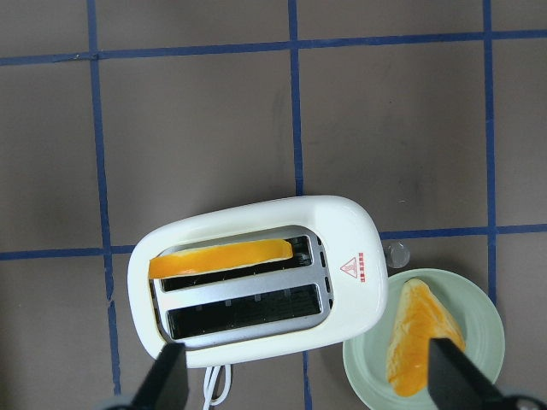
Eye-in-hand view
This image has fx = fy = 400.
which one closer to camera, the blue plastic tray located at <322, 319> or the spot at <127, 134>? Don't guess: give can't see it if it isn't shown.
can't see it
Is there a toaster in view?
yes
